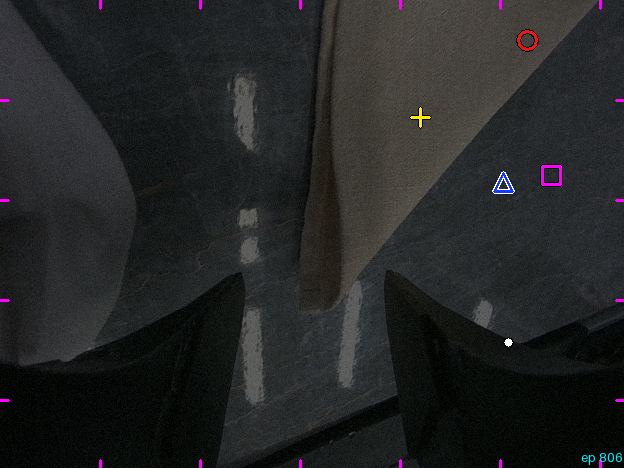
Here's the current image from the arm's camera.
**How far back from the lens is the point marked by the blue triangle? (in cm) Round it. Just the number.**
24

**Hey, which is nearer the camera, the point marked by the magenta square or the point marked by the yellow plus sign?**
point marked by the yellow plus sign

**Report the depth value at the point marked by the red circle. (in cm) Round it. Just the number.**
18

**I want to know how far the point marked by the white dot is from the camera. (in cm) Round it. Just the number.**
8

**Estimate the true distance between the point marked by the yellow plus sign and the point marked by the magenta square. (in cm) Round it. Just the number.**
14

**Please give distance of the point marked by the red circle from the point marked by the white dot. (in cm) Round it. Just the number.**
17

